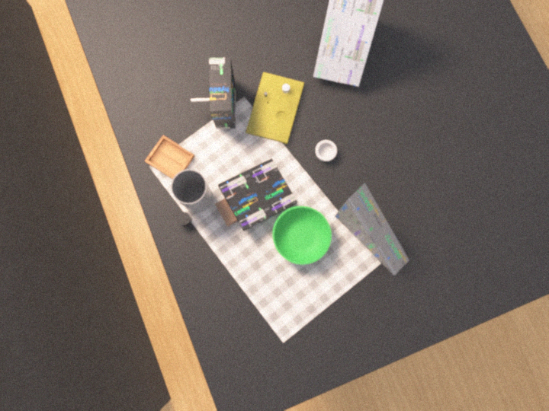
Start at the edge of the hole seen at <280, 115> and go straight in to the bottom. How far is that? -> 0.004 m
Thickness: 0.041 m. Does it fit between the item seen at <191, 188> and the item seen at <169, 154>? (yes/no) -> no
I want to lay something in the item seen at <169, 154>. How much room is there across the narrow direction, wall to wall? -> 0.052 m
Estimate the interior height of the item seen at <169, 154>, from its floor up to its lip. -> 0.008 m
